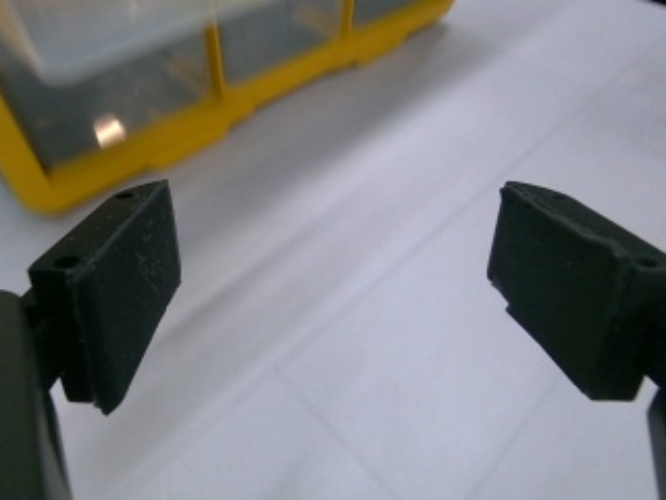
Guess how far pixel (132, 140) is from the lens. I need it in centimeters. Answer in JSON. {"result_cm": 26.2}
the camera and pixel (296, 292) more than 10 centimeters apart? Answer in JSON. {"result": true}
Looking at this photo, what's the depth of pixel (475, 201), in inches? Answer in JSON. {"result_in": 11.3}
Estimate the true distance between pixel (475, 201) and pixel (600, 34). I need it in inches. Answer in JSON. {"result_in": 11.6}
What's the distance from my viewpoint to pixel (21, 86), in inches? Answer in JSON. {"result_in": 8.1}
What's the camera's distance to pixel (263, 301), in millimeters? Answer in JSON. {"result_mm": 229}
